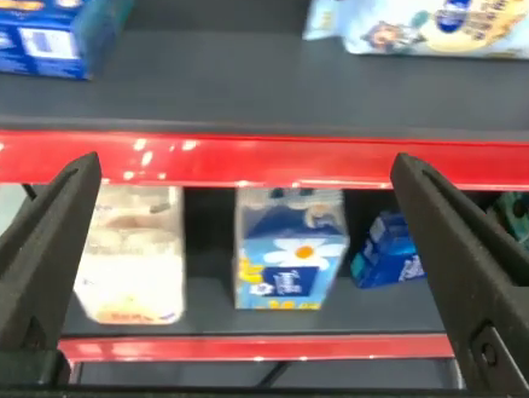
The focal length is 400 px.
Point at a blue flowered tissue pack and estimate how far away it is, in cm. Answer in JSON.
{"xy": [291, 224], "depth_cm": 51.0}
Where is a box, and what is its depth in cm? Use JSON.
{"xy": [15, 17], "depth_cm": 30.7}
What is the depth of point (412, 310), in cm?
65.4
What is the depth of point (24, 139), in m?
0.292
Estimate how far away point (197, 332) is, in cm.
62.4
